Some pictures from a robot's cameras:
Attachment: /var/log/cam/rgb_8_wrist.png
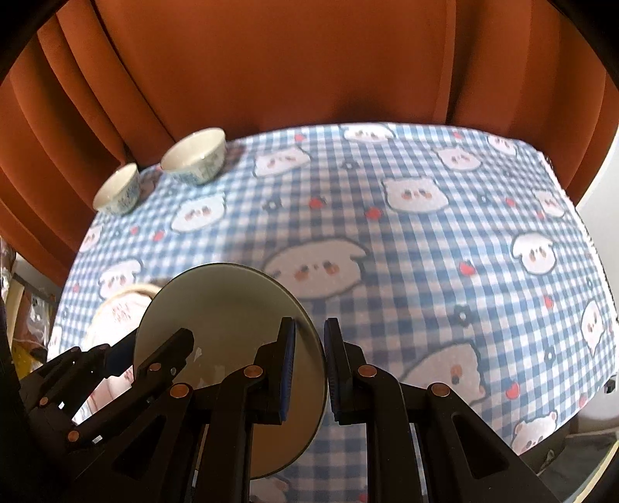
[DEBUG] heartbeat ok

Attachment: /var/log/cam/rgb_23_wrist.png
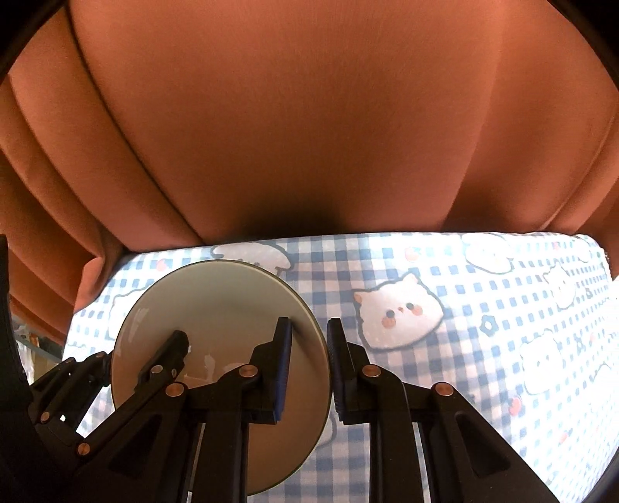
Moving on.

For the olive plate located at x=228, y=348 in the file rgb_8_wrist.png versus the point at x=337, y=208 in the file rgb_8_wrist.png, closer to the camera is the olive plate located at x=228, y=348 in the file rgb_8_wrist.png.
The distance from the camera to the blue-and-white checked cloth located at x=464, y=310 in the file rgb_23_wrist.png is 233 millimeters.
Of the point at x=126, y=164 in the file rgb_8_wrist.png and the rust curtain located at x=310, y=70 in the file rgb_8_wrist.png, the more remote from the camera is the point at x=126, y=164 in the file rgb_8_wrist.png.
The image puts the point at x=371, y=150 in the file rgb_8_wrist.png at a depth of 378 millimeters.
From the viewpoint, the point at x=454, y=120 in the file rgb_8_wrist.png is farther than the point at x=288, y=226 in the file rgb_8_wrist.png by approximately 74 millimeters.
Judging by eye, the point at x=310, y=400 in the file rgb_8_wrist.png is 102 millimeters from the camera.
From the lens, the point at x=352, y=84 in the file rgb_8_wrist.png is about 348 millimeters away.
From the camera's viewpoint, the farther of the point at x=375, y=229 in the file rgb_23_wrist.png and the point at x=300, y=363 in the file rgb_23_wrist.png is the point at x=375, y=229 in the file rgb_23_wrist.png.
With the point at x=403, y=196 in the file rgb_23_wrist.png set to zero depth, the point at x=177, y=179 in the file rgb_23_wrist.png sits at -43 millimeters.
